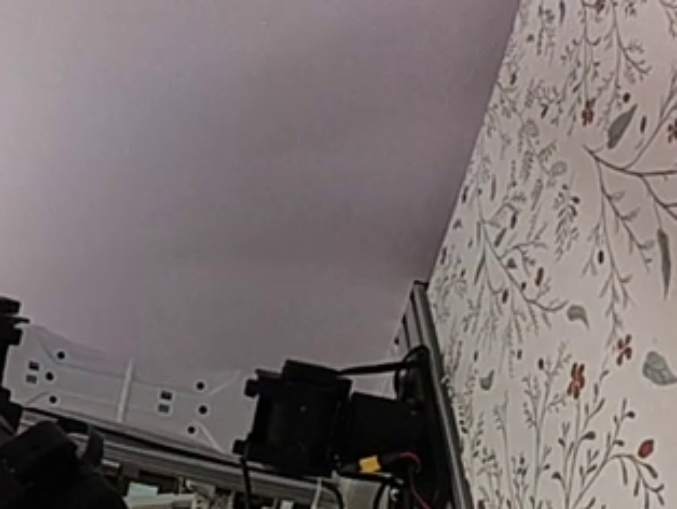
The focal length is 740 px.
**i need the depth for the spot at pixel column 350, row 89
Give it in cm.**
About 70 cm.

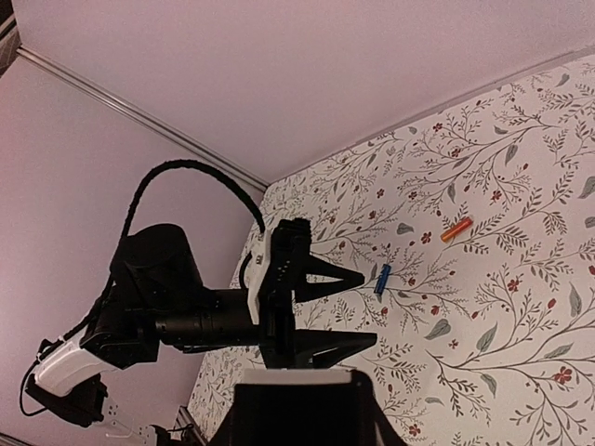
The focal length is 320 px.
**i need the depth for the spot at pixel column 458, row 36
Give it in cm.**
About 36 cm.

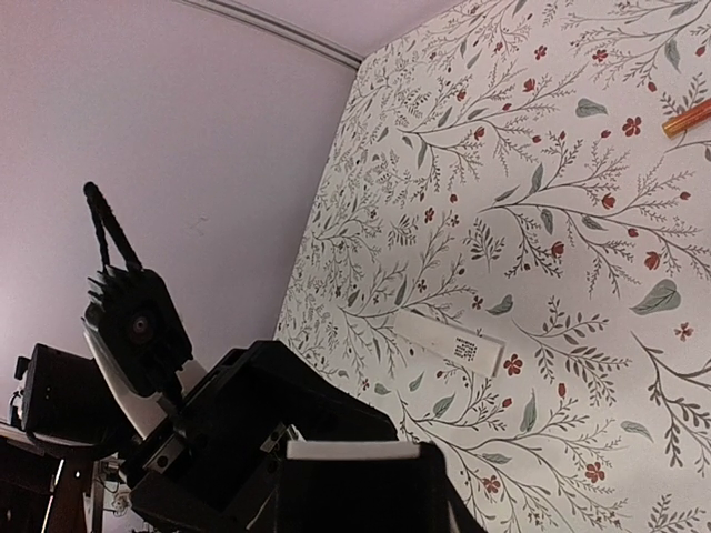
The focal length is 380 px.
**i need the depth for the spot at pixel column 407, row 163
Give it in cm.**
About 48 cm.

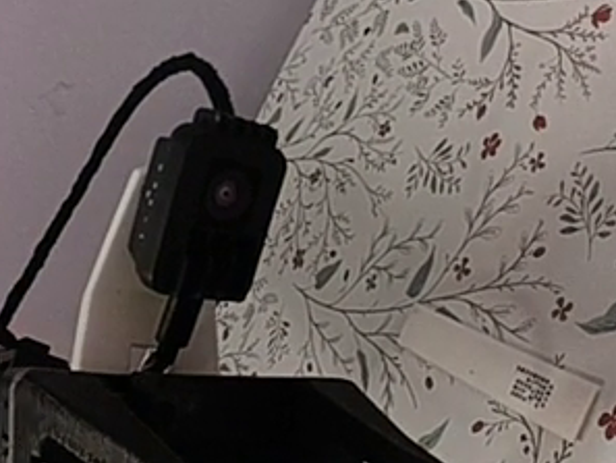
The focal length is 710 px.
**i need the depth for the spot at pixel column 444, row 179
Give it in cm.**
About 45 cm.

